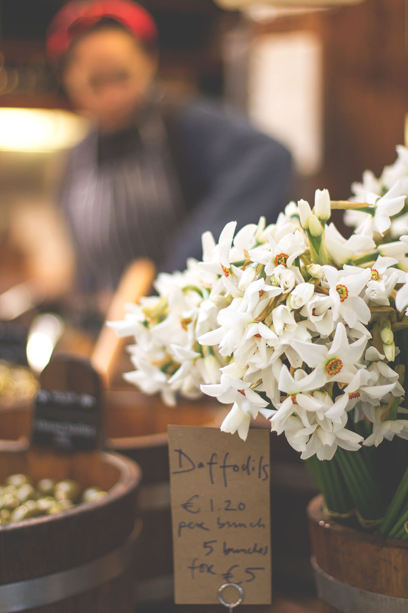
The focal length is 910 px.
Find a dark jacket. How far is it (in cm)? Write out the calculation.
Position in the image: (174, 220)
Endpoints: (72, 228), (280, 145)
Apparent span = sqrt((280 - 72)^2 + (228 - 145)^2) = 224 px
Actual span ≈ 42.3 cm
Depth = focal length * actual span / apparent span = 910 * 42.3 / 224 = 171.8 cm
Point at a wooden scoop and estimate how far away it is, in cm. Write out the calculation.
Position in the image: (116, 311)
Endpoints: (104, 385), (143, 259)
Apparent span = sqrt((143 - 104)^2 + (385 - 259)^2) = 132 px
Actual span ≈ 20.1 cm
Depth = focal length * actual span / apparent span = 910 * 20.1 / 132 = 138.6 cm
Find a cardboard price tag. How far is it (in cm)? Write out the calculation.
Position in the image: (219, 513)
Endpoints: (214, 428), (217, 602)
Apparent span = sqrt((217 - 214)^2 + (602 - 428)^2) = 174 px
Actual span ≈ 17.2 cm
Depth = focal length * actual span / apparent span = 910 * 17.2 / 174 = 90.0 cm
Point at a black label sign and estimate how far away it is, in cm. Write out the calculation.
Position in the image: (67, 420)
Endpoints: (35, 413), (100, 428)
Apparent span = sqrt((100 - 35)^2 + (428 - 413)^2) = 67 px
Actual span ≈ 8.0 cm
Depth = focal length * actual span / apparent span = 910 * 8.0 / 67 = 108.7 cm
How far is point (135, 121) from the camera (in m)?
1.717
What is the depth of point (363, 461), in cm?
87.1
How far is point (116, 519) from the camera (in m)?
0.986
